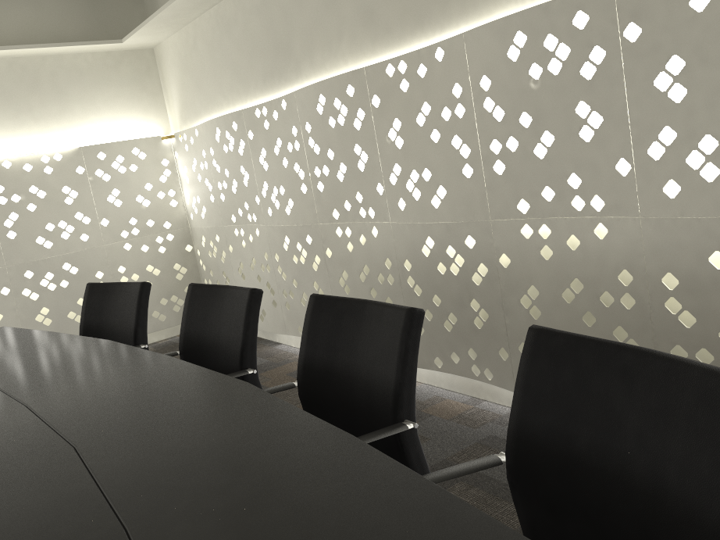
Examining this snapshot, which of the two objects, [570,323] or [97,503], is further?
[570,323]

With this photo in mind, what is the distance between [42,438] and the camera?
132 cm

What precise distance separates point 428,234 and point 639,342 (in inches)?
37.2

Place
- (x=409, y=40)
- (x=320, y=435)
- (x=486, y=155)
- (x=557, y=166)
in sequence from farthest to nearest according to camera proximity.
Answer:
(x=409, y=40) > (x=486, y=155) > (x=557, y=166) > (x=320, y=435)

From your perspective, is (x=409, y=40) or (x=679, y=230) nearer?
(x=679, y=230)

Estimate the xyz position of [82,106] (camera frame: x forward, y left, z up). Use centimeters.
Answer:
(461, 184, 108)

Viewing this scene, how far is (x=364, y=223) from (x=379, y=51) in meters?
0.76

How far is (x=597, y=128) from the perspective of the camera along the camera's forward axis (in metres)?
2.01

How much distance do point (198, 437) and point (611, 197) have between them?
1.42 metres

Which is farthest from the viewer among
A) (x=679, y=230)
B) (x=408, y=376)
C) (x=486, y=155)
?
(x=486, y=155)

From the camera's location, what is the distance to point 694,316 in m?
1.89

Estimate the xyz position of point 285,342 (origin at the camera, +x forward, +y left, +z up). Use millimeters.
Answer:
(4250, 456, -444)

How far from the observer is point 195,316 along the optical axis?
2.19m

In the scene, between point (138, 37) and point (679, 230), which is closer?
point (679, 230)

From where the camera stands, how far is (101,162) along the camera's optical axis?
4.55 metres

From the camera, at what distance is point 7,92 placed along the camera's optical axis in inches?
172

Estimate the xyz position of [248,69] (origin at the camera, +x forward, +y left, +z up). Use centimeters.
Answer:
(380, 61, 110)

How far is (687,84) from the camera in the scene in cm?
175

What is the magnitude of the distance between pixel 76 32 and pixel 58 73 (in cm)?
30

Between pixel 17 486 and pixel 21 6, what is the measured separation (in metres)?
4.16

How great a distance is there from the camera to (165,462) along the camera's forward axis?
3.61ft

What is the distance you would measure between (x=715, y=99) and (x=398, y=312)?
3.26 feet

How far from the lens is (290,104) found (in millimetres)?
3403
